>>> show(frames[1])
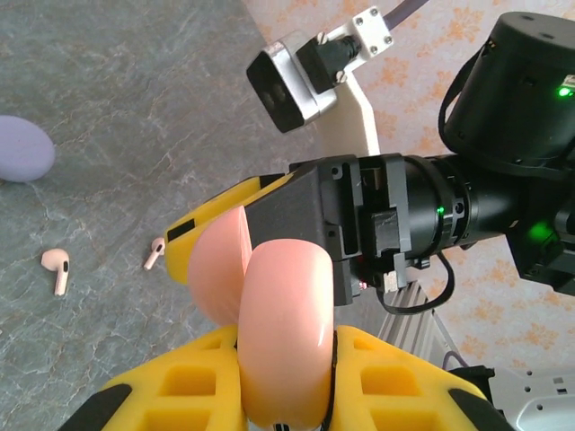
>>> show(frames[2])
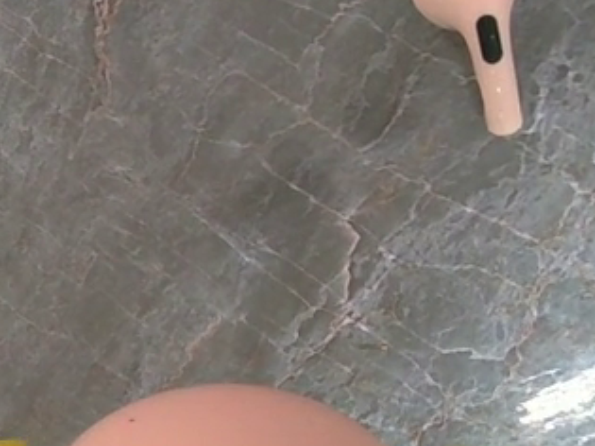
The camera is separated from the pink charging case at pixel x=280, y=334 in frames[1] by 66 mm.
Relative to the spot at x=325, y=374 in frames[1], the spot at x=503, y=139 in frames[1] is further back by 98 mm.
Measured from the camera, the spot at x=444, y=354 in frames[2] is 155 mm away.
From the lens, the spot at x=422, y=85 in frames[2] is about 133 mm away.
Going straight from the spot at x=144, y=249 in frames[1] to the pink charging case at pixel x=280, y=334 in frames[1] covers 273 mm.
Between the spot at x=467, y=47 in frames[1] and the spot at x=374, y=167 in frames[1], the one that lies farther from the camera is the spot at x=467, y=47 in frames[1].
